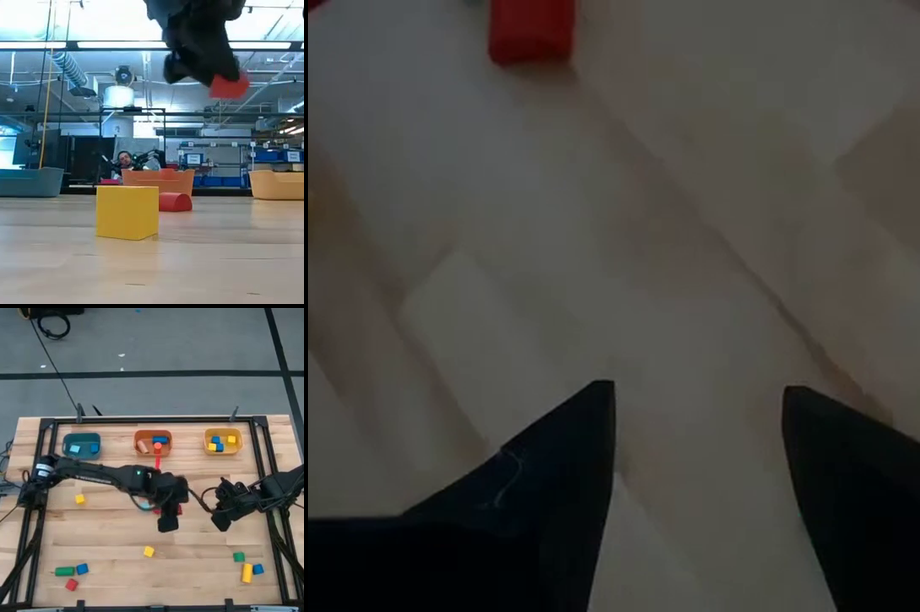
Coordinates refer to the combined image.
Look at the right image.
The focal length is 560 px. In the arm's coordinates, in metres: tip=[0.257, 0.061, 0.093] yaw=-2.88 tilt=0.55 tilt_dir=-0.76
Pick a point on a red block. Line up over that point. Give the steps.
Red block: pixel (529, 31)
Spot straight below the gripper: (766, 385)
Gap right in the image ≈ -0.096 m
Gap up in the image ≈ 0.149 m
Image right, in the arm's axes = (cos(yaw), sin(yaw)) = (cos(-2.88), sin(-2.88)) = (-0.966, -0.259)
Image up, in the arm's axes = (-sin(yaw), cos(yaw)) = (0.259, -0.966)
Move = gap right × image right + gap up × image up = -0.096 × (-0.966, -0.259) + 0.149 × (0.259, -0.966) = (0.131, -0.119) m
Goal = tip + move = (0.257, 0.061) + (0.131, -0.119) = (0.388, -0.058) m
Distance to move = √(0.131² + (-0.119)²) = 0.177 m
Already lined up (within 0.02 m)? 0.177 ≥ 0.02, so no
